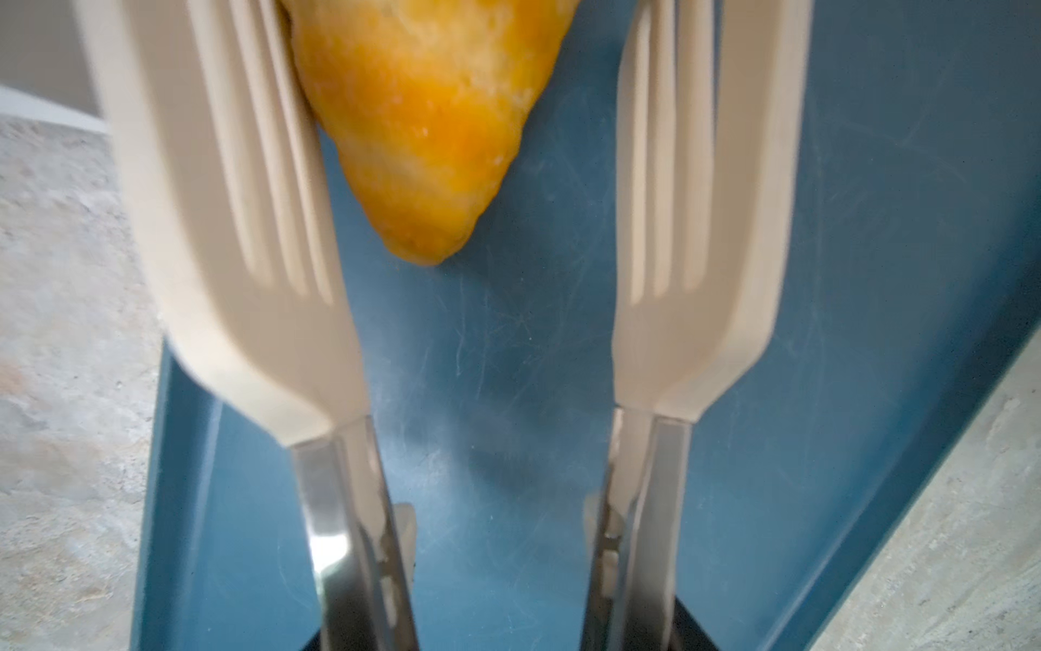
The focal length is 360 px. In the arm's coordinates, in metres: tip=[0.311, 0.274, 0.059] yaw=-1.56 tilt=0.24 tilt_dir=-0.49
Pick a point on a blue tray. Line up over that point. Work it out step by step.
Blue tray: pixel (507, 337)
Going straight down, the gripper lands at: (485, 476)
Gap right in the picture: about 0.007 m
Gap up in the picture: about 0.048 m
Picture right, in the arm's axes = (cos(yaw), sin(yaw)) = (cos(-1.56), sin(-1.56)) = (0.011, -1.000)
Picture up, in the arm's axes = (-sin(yaw), cos(yaw)) = (1.000, 0.011)
Move = gap right * picture right + gap up * picture up = 0.007 * (0.011, -1.000) + 0.048 * (1.000, 0.011) = (0.048, -0.006) m
Goal = tip + move = (0.311, 0.274) + (0.048, -0.006) = (0.359, 0.268) m
Length of the move = sqrt(0.048^2 + (-0.006)^2) = 0.048 m
Already lined up (within 0.02 m)? 0.048 >= 0.02, so no
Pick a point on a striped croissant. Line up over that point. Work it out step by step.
Striped croissant: pixel (434, 113)
Going straight down, the gripper lands at: (485, 476)
Gap right in the picture: about -0.012 m
Gap up in the picture: about 0.095 m
Picture right, in the arm's axes = (cos(yaw), sin(yaw)) = (cos(-1.56), sin(-1.56)) = (0.011, -1.000)
Picture up, in the arm's axes = (-sin(yaw), cos(yaw)) = (1.000, 0.011)
Move = gap right * picture right + gap up * picture up = -0.012 * (0.011, -1.000) + 0.095 * (1.000, 0.011) = (0.095, 0.013) m
Goal = tip + move = (0.311, 0.274) + (0.095, 0.013) = (0.406, 0.287) m
Length of the move = sqrt(0.095^2 + 0.013^2) = 0.096 m
Already lined up (within 0.02 m)? 0.096 >= 0.02, so no
